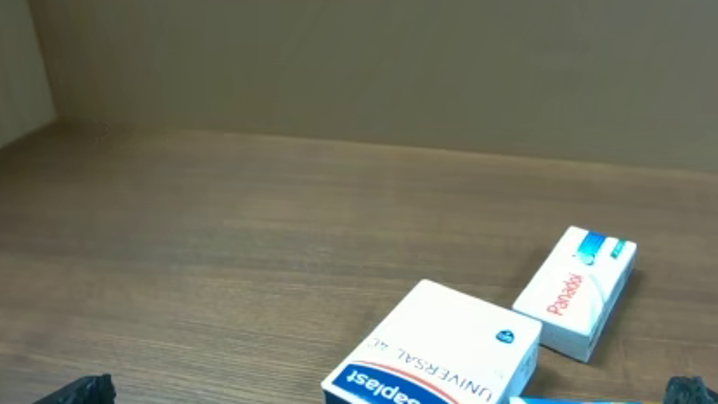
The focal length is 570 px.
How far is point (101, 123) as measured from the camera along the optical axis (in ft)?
2.296

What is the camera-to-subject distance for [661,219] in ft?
1.589

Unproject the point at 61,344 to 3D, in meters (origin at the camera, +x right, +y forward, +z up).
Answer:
(-0.187, 0.364, -0.090)

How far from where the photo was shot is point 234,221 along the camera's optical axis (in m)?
0.495

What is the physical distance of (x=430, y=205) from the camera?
51.3 cm

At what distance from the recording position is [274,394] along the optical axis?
323mm

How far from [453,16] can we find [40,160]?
0.455 metres

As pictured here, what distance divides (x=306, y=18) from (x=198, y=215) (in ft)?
0.763

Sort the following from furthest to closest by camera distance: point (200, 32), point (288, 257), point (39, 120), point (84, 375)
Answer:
point (39, 120) → point (200, 32) → point (288, 257) → point (84, 375)

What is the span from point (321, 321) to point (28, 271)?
0.764ft

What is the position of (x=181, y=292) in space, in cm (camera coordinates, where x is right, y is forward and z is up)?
(-12.6, 41.0, -6.5)

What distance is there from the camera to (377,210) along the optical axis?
0.505 m

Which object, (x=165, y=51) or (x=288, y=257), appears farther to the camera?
(x=165, y=51)

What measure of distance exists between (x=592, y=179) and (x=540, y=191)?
2.56 inches

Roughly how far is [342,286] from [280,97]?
297 millimetres

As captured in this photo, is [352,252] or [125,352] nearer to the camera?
[125,352]

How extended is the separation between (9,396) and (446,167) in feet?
1.350

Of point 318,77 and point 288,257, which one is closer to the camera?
point 288,257

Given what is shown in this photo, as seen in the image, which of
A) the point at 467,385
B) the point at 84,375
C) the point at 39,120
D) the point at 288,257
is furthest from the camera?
the point at 39,120

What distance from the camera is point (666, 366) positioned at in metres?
0.332

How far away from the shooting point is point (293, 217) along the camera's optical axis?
49.9 cm

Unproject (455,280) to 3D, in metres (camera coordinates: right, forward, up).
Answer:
(0.072, 0.415, -0.058)

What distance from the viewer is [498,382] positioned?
0.278m
